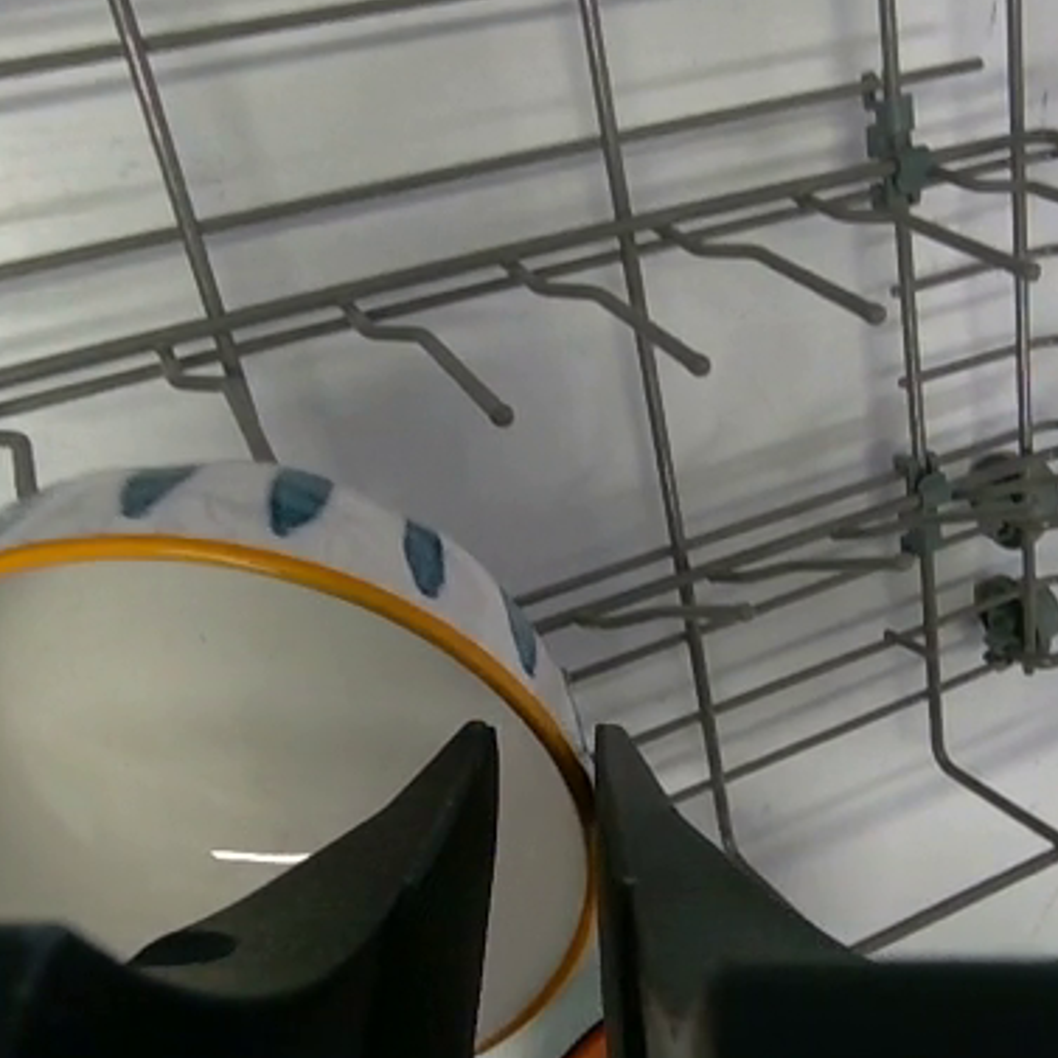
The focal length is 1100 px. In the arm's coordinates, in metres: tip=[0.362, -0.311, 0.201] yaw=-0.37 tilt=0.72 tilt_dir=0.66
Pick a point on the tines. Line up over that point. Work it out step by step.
Tines: at (655, 338)
Where the gripper would land: (537, 739)
Gap right in the picture ~ 0.099 m
Gap up in the picture ~ 0.047 m
Picture right, in the arm's axes = (cos(yaw), sin(yaw)) = (cos(-0.37), sin(-0.37)) = (0.932, -0.362)
Picture up, in the arm's axes = (-sin(yaw), cos(yaw)) = (0.362, 0.932)
Move = gap right * picture right + gap up * picture up = 0.099 * (0.932, -0.362) + 0.047 * (0.362, 0.932) = (0.109, 0.008) m
Goal = tip + move = (0.362, -0.311) + (0.109, 0.008) = (0.471, -0.303) m
Length of the move = sqrt(0.109**2 + 0.008**2) = 0.109 m
Lined up before moving (within 0.02 m)? 0.109 >= 0.02, so no
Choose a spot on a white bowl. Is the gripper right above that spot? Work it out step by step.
White bowl: at (113, 747)
Where the gripper would land: (537, 739)
Gap right in the picture ~ -0.055 m
Gap up in the picture ~ -0.014 m
Picture right, in the arm's axes = (cos(yaw), sin(yaw)) = (cos(-0.37), sin(-0.37)) = (0.932, -0.362)
Picture up, in the arm's axes = (-sin(yaw), cos(yaw)) = (0.362, 0.932)
Move = gap right * picture right + gap up * picture up = -0.055 * (0.932, -0.362) + (-0.014) * (0.362, 0.932) = (-0.056, 0.007) m
Goal = tip + move = (0.362, -0.311) + (-0.056, 0.007) = (0.306, -0.304) m
Length of the move = sqrt((-0.056)**2 + 0.007**2) = 0.056 m
Lined up (within 0.02 m)? 0.056 >= 0.02, so no
